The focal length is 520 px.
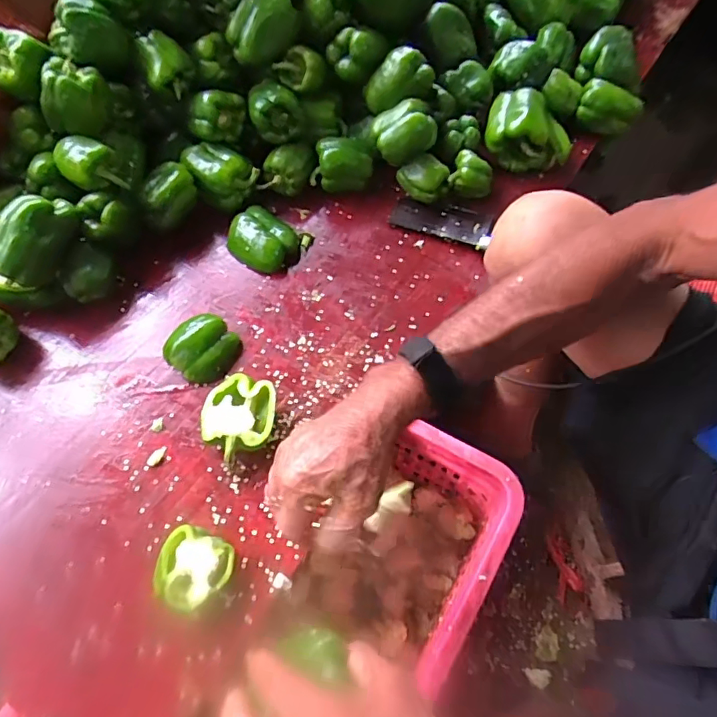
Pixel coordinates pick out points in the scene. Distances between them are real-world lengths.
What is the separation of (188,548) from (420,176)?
0.523 metres

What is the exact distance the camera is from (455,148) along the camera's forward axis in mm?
725

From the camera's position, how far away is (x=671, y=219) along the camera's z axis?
33.8cm

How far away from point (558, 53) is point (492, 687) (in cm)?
93.4

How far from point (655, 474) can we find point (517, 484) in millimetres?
145

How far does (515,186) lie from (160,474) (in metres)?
0.596

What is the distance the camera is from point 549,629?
719 millimetres

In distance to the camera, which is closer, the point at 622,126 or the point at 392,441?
the point at 392,441

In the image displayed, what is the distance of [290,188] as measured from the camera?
70.6cm

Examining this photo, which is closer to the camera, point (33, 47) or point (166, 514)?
point (166, 514)

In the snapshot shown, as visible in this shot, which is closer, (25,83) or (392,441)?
(392,441)

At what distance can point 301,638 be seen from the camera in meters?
0.356

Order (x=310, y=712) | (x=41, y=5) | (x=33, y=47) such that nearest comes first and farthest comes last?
1. (x=310, y=712)
2. (x=33, y=47)
3. (x=41, y=5)

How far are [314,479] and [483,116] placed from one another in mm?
661

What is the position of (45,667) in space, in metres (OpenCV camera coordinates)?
(-0.280, 0.276, 0.465)

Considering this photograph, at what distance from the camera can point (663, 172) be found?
120.3 cm

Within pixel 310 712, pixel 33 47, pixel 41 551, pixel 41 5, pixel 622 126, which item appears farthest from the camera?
pixel 622 126

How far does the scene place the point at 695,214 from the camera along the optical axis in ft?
1.073

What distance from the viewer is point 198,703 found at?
17.93 inches

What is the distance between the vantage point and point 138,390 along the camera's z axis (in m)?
0.593

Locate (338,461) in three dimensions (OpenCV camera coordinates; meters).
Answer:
(-0.014, 0.073, 0.367)

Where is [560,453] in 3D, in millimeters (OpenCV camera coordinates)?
(296, 140, 765)

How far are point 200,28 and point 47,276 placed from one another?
1.254 feet
